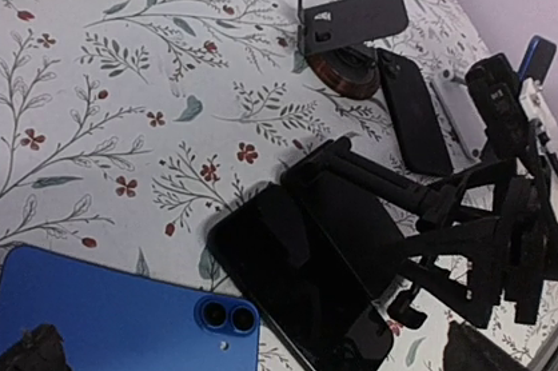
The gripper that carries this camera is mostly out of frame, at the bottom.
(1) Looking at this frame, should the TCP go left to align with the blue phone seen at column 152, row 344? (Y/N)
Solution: Y
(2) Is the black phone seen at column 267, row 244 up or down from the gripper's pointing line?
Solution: down
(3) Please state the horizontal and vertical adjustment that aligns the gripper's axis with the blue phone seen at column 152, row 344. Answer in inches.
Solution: 2.1 in left / 4.3 in down
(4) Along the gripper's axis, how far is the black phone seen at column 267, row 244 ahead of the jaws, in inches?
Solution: 6.2 in
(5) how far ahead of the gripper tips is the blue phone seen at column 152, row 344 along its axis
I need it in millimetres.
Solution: 82 mm
